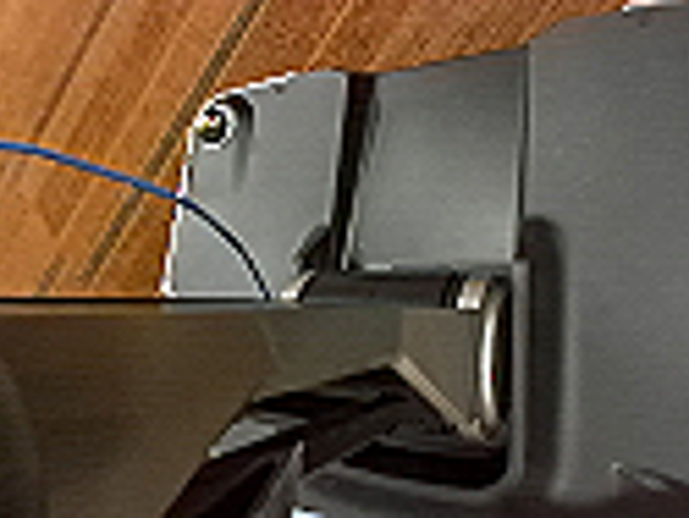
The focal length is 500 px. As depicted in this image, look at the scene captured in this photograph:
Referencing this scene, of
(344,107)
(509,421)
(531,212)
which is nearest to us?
(509,421)

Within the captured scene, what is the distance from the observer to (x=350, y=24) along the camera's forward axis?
84.2 cm

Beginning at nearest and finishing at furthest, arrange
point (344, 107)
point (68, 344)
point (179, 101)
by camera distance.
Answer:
point (68, 344)
point (344, 107)
point (179, 101)

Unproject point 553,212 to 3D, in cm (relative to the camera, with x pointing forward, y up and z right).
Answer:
(39.3, 3.8, 17.0)

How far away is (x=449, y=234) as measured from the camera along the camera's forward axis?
47.2 cm

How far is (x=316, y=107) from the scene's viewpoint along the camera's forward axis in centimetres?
55.1

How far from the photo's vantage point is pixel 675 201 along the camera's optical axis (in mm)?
358

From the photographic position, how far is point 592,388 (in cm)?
35.2

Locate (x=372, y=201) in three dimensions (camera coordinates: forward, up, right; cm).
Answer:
(53.2, 6.2, 3.0)

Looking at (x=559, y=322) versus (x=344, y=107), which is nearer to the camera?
(x=559, y=322)

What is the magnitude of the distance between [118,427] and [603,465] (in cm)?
33.7

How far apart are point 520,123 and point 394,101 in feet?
0.494

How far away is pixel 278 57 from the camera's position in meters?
0.928

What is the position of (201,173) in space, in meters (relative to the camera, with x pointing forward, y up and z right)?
(0.622, 0.104, -0.173)

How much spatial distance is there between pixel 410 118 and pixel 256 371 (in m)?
0.424

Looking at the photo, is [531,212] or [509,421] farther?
[531,212]

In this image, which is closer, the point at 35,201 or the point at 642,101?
the point at 642,101

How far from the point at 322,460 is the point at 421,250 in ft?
0.965

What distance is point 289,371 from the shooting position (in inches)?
7.10

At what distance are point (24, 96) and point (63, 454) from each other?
145.9cm

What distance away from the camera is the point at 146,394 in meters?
0.132

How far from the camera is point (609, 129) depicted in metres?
0.389
